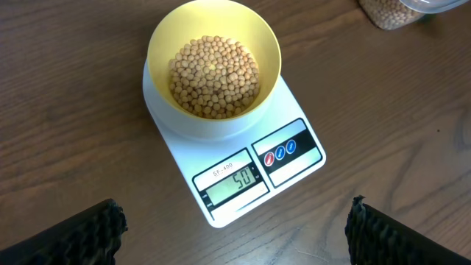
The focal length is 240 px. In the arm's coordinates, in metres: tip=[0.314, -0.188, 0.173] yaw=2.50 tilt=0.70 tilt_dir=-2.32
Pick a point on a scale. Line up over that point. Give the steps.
Scale: at (243, 169)
Where the gripper would land: (221, 201)
Offset right in the picture ≈ 0.023 m
Offset up in the picture ≈ 0.033 m
Picture right, in the arm's axes = (cos(yaw), sin(yaw)) = (cos(2.50), sin(2.50)) = (-0.801, 0.598)
Picture up, in the arm's axes = (-sin(yaw), cos(yaw)) = (-0.598, -0.801)
Move = offset right × picture right + offset up × picture up = 0.023 × (-0.801, 0.598) + 0.033 × (-0.598, -0.801) = (-0.038, -0.013) m
New position = tip + move = (0.314, -0.188) + (-0.038, -0.013) = (0.276, -0.201) m
Distance to move = √((-0.038)² + (-0.013)²) = 0.040 m
Lined up already (within 0.02 m)? 0.040 ≥ 0.02, so no
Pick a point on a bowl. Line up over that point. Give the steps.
Bowl: at (213, 44)
Where the gripper would land: (221, 201)
Offset right in the picture ≈ -0.013 m
Offset up in the picture ≈ 0.161 m
Picture right, in the arm's axes = (cos(yaw), sin(yaw)) = (cos(2.50), sin(2.50)) = (-0.801, 0.598)
Picture up, in the arm's axes = (-sin(yaw), cos(yaw)) = (-0.598, -0.801)
Move = offset right × picture right + offset up × picture up = -0.013 × (-0.801, 0.598) + 0.161 × (-0.598, -0.801) = (-0.086, -0.137) m
New position = tip + move = (0.314, -0.188) + (-0.086, -0.137) = (0.228, -0.325) m
Distance to move = √((-0.086)² + (-0.137)²) = 0.162 m
Lined up already (within 0.02 m)? 0.162 ≥ 0.02, so no
